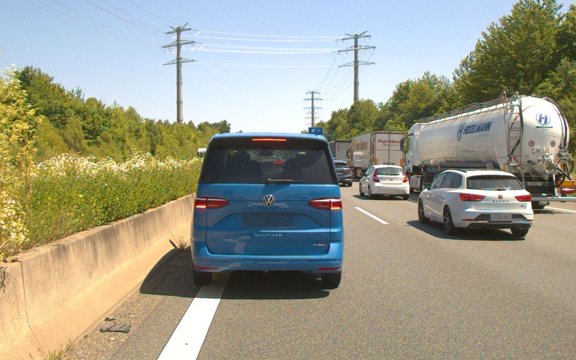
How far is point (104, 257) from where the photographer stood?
642 centimetres

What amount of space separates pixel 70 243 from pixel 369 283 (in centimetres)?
395

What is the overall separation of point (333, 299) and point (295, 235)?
0.83 metres

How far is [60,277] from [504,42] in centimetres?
5809

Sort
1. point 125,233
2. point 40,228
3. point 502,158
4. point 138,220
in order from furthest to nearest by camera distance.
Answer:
point 502,158
point 138,220
point 125,233
point 40,228

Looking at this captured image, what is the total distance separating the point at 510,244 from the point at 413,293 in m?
5.44

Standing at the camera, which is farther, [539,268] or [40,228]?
[539,268]

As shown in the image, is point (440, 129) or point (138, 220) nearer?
point (138, 220)

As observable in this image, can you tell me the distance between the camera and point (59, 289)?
16.5 feet

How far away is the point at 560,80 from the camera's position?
4597cm

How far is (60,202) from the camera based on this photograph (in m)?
6.04

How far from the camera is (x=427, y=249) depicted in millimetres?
11192

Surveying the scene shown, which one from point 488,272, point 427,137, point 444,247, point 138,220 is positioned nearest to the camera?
point 138,220

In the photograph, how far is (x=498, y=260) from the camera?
9.99 meters

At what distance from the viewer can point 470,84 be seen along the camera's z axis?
57727 millimetres

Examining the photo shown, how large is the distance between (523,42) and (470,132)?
3199 cm

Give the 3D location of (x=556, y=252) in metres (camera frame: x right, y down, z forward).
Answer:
(4.80, 1.23, 10.91)

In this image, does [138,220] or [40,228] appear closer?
[40,228]

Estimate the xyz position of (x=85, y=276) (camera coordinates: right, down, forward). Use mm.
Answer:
(-1938, 883, 5726)

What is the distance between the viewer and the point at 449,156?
26.7 meters

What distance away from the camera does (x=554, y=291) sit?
753 centimetres

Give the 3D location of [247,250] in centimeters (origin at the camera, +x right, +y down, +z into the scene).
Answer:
(-47, 78, 694)

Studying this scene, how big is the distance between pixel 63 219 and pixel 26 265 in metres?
0.94
